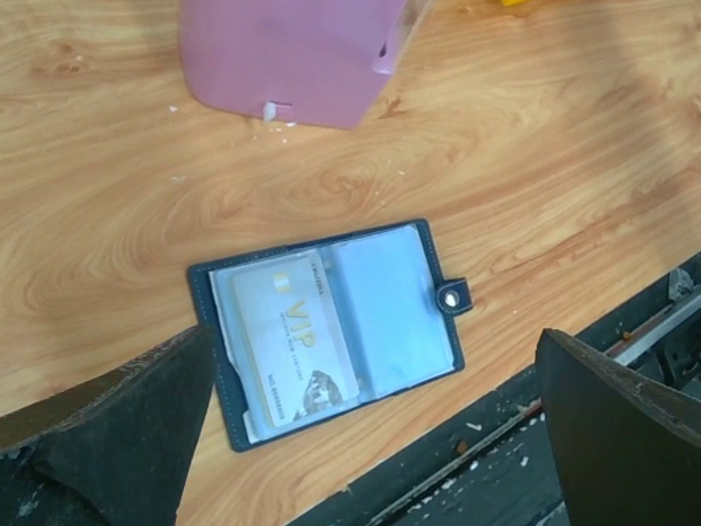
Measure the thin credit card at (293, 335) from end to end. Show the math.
True size ≈ 8.8 cm
Edges: (272, 261), (315, 412)
Apparent size = sqrt((315 - 272)^2 + (412 - 261)^2) = 157 px
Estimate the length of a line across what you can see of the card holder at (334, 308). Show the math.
True size ≈ 10.0 cm
Edges: (317, 240), (359, 406)
Apparent size = sqrt((359 - 317)^2 + (406 - 240)^2) = 171 px
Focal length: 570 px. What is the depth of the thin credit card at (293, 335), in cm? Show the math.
Distance = focal length * true size / apparent size = 570 * 8.8 / 157 = 31.9 cm
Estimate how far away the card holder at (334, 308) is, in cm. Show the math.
Distance = focal length * true size / apparent size = 570 * 10.0 / 171 = 33.3 cm
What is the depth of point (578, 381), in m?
0.12
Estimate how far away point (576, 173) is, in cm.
46.1
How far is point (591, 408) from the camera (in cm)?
11.2
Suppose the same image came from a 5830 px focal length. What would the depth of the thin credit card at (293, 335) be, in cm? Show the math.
Distance = focal length * true size / apparent size = 5830 * 8.8 / 157 = 326.8 cm
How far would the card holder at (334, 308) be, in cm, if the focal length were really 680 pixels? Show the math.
Distance = focal length * true size / apparent size = 680 * 10.0 / 171 = 39.8 cm
